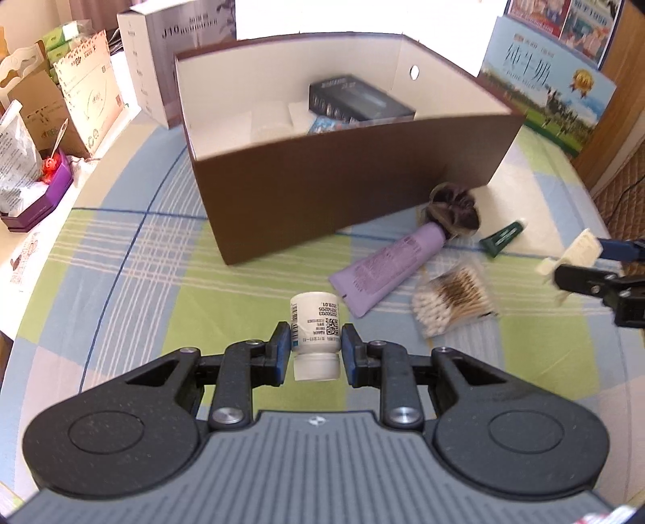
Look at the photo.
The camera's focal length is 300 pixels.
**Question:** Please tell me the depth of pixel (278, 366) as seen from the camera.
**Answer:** 9.9 cm

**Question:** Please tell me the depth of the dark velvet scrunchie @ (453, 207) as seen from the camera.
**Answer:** 26.4 cm

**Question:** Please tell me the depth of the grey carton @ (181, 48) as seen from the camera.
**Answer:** 28.5 cm

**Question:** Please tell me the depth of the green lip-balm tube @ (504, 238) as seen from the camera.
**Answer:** 28.4 cm

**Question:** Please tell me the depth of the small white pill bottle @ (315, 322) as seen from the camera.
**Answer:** 14.6 cm

